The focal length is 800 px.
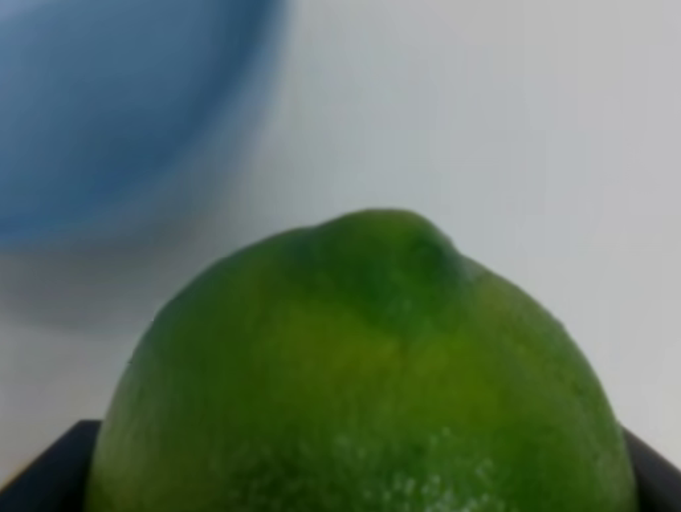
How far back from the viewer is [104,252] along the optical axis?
0.337 meters

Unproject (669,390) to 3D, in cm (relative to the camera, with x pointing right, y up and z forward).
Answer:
(12.3, -5.1, 30.4)

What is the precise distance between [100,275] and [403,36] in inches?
6.44

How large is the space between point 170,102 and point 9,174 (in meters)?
0.070

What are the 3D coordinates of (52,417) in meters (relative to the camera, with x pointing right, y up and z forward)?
(-0.118, -0.066, 0.324)

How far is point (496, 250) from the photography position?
1.056 feet

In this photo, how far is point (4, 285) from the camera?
338mm

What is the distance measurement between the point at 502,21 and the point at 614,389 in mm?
157

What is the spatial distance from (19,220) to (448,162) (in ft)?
0.567

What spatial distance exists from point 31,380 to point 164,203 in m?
0.092

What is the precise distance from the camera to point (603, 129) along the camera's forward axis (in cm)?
32.8

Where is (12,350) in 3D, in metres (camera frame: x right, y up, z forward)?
(-0.137, -0.040, 0.332)

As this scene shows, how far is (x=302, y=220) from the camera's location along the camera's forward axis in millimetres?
333

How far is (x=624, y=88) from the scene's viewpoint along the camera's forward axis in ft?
1.086

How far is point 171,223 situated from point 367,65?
0.351 feet

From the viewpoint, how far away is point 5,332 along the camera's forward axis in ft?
1.095

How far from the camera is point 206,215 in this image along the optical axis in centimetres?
33.7

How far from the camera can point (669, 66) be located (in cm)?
33.1
